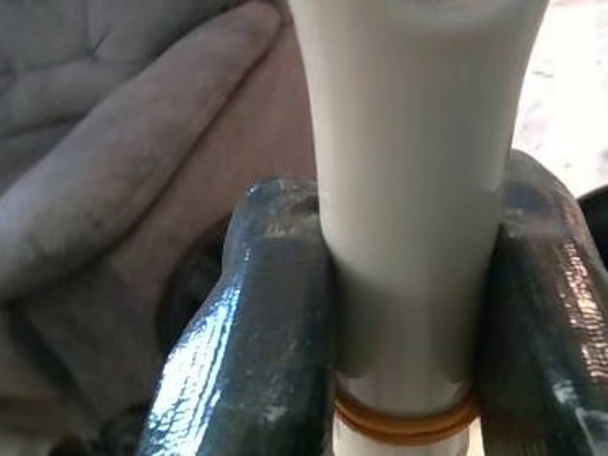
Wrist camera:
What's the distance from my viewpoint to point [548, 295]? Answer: 6.5 cm
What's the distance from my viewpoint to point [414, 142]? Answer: 6.3 cm
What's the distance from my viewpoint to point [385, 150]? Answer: 6.4 cm
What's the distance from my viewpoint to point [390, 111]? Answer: 6.1 cm
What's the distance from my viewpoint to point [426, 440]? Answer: 9.4 cm
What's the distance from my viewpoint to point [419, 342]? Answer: 8.1 cm
